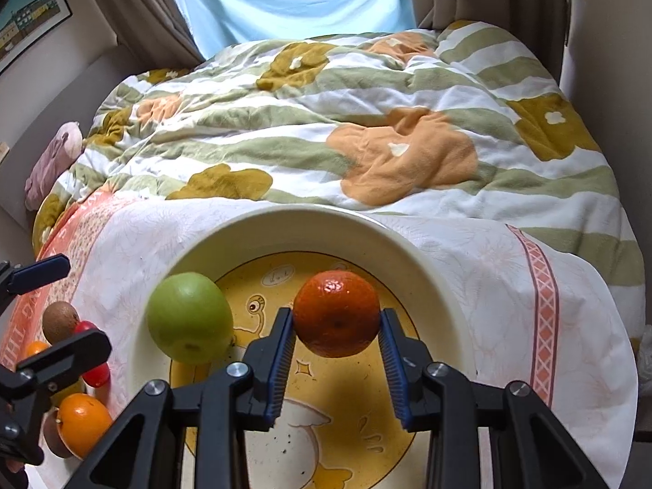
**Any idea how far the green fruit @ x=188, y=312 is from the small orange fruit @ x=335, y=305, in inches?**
About 3.2 inches apart.

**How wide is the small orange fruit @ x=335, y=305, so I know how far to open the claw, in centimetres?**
Just about 3.5 centimetres.

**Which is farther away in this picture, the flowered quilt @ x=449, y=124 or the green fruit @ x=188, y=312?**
the flowered quilt

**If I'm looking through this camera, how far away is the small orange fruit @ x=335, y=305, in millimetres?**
About 104 millimetres.

